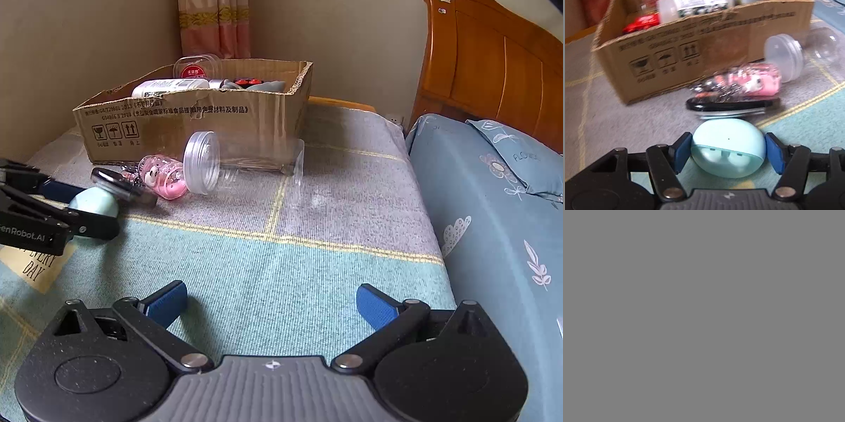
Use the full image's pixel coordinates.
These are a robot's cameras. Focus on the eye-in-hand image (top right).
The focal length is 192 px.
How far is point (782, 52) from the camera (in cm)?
19.0
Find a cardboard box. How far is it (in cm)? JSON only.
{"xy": [706, 42], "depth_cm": 18.1}
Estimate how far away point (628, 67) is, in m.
0.158
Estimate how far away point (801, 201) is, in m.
0.057
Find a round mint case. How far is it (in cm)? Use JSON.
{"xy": [728, 151], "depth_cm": 12.7}
